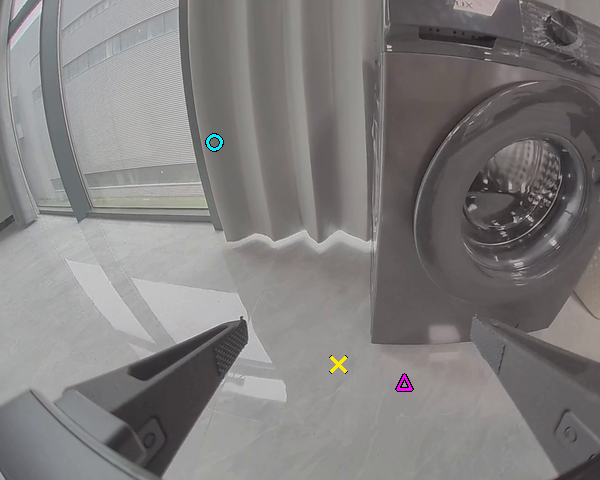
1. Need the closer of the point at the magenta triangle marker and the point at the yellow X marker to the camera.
The point at the magenta triangle marker is in front.
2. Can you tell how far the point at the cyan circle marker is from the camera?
Looks like 92.7cm.
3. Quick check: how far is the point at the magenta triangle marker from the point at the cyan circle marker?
Estimated: 106.3cm.
